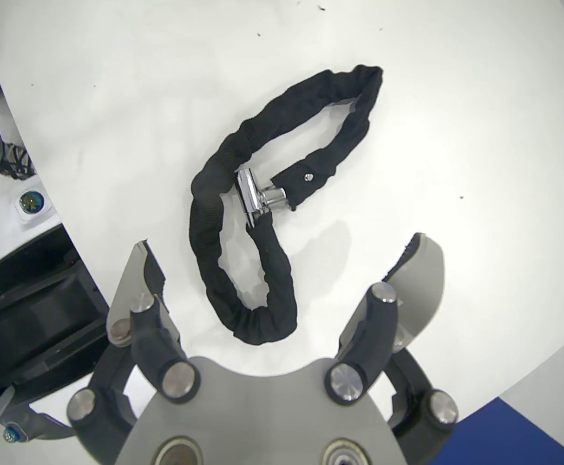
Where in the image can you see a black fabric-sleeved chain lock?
(261, 131)

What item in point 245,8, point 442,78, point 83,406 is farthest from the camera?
point 442,78

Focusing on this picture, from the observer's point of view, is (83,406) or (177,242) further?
(177,242)

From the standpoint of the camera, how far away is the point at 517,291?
22.9 centimetres

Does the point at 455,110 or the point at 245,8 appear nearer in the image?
the point at 245,8

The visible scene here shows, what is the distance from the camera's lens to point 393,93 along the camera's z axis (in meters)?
0.201

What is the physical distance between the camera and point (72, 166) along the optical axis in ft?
0.590

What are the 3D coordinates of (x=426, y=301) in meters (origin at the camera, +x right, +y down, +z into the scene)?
(0.054, 0.026, 0.082)

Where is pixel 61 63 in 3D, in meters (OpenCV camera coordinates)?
(-0.195, -0.150, 0.171)

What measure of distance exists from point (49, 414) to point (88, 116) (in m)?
0.674

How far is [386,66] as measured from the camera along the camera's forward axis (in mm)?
198

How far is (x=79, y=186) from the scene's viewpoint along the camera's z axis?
18.2 cm

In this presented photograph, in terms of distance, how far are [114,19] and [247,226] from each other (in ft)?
0.722

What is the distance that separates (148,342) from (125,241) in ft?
0.509

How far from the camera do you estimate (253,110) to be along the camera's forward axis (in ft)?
0.626

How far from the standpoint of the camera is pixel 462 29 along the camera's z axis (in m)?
0.201

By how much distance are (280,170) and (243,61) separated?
0.329ft

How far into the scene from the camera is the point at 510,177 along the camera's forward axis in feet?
0.716
